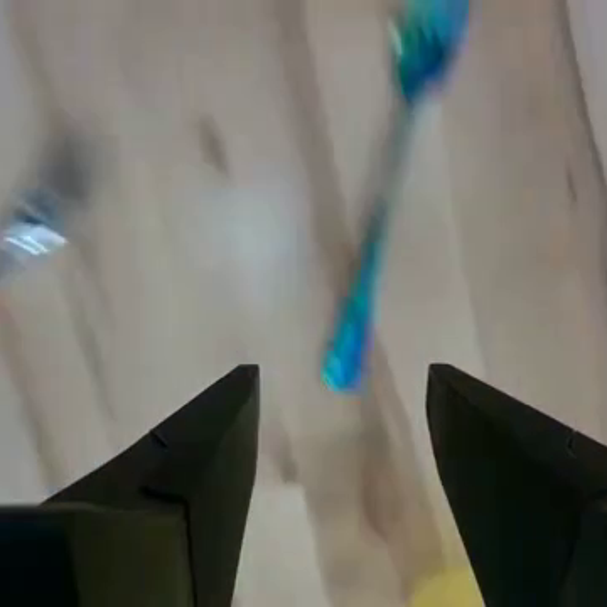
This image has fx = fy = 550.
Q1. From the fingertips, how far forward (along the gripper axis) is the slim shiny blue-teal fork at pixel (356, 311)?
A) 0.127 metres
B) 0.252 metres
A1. A

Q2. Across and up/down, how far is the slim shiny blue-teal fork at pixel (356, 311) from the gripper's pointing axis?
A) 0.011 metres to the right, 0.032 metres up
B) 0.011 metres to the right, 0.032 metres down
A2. B

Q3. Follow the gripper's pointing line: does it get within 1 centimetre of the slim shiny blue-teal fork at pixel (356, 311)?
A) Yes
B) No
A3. B

